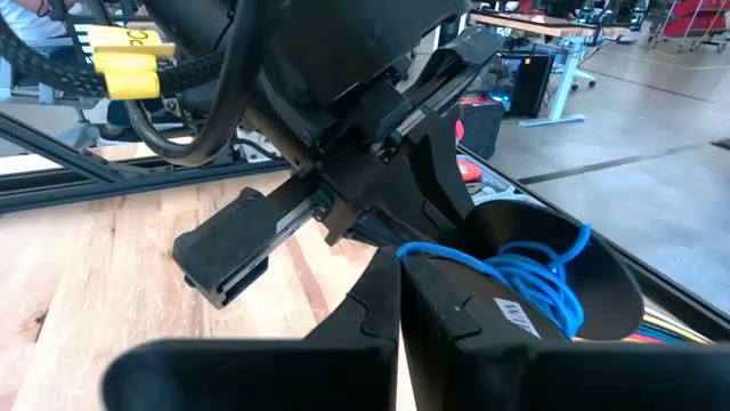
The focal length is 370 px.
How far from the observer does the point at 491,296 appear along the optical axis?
101 mm

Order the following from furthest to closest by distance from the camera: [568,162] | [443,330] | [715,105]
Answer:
[715,105]
[568,162]
[443,330]

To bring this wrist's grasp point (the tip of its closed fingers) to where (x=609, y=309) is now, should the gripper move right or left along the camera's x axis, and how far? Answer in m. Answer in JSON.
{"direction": "right", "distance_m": 0.076}

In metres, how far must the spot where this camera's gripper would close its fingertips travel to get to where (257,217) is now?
0.050

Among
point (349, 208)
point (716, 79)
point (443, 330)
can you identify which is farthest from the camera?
point (716, 79)

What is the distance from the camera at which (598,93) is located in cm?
368.5

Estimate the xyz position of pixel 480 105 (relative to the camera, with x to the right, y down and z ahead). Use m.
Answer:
(0.672, -0.563, 2.103)

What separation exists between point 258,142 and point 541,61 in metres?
2.979

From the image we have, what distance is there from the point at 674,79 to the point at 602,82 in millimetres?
906

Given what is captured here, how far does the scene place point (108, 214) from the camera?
45.5cm

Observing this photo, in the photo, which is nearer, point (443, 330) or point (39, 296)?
point (443, 330)

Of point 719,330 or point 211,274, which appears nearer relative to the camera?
point 211,274

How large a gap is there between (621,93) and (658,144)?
4.226ft

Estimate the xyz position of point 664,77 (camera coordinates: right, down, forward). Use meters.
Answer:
(3.405, -1.437, 4.131)

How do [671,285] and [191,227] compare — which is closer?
[671,285]

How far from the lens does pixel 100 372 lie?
11.05 inches

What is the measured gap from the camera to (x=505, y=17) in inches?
118.95

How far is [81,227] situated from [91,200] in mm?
62

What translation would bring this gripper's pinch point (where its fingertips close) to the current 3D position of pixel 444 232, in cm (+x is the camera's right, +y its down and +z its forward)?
(2.4, -0.7, 4.9)

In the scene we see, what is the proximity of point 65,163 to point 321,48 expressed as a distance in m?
0.490

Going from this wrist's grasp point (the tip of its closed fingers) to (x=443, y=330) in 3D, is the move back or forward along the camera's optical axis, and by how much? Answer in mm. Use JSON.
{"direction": "back", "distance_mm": 46}

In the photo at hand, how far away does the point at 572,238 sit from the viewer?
5.30 inches

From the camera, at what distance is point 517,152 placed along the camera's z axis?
249.8cm

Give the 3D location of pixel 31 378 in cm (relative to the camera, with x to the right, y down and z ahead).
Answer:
(-24.9, 13.0, 27.5)

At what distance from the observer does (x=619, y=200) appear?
202.6 cm

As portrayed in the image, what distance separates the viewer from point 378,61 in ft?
0.362

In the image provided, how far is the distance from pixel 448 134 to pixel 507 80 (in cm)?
332.5
